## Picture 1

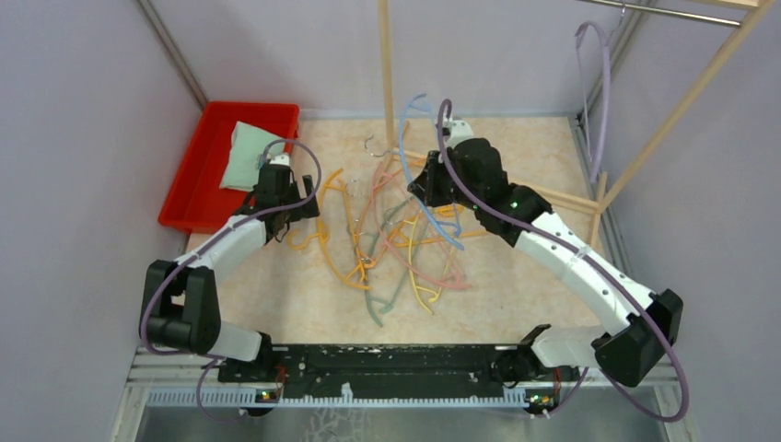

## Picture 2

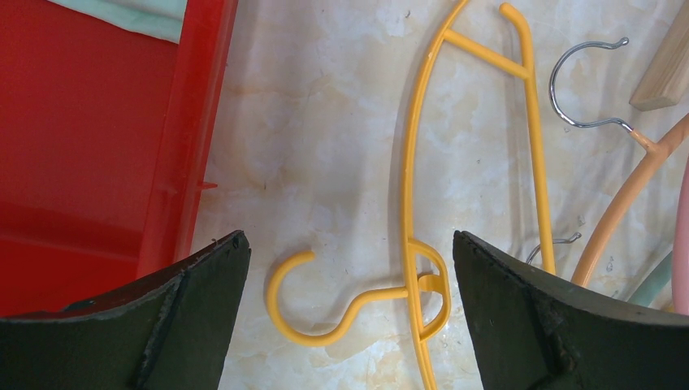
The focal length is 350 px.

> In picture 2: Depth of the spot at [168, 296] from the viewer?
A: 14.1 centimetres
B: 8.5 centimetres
B
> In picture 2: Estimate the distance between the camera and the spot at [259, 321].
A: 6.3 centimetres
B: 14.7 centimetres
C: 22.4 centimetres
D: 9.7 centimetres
C
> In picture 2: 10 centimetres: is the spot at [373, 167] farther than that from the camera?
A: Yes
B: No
A
